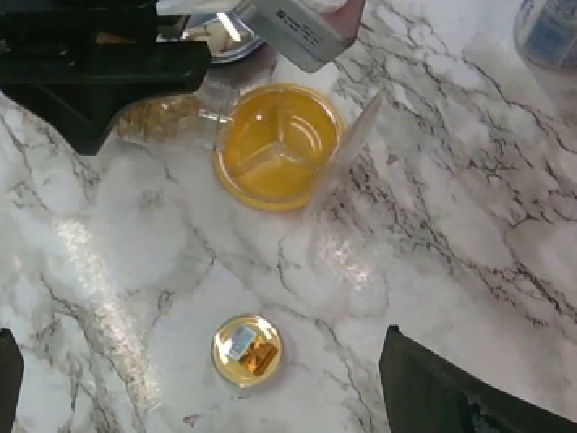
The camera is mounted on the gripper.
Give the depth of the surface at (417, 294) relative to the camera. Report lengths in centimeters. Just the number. 34.8
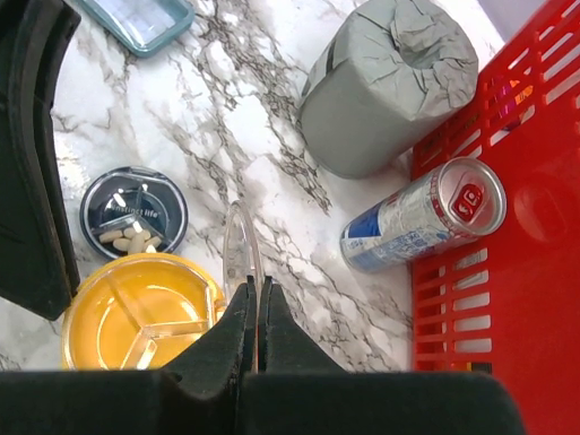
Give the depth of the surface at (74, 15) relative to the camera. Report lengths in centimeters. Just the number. 16.9
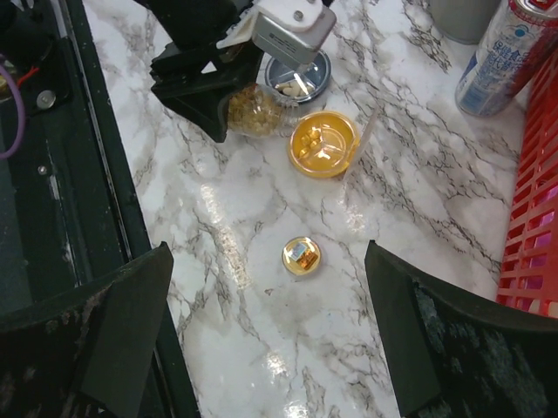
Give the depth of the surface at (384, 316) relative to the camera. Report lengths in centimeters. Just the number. 12.4
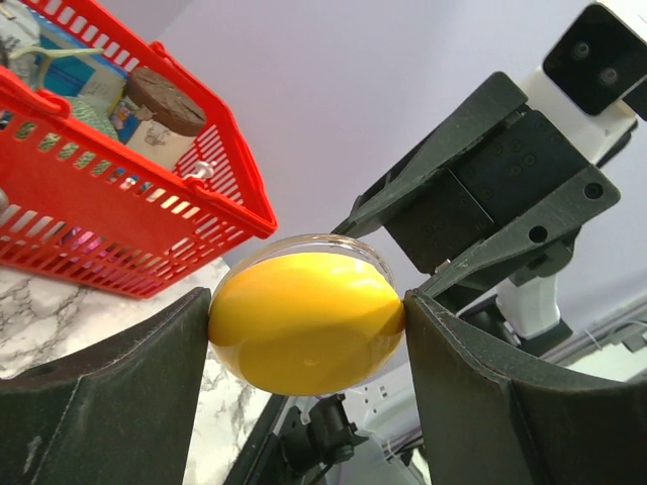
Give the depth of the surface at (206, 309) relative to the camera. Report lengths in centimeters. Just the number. 13.7
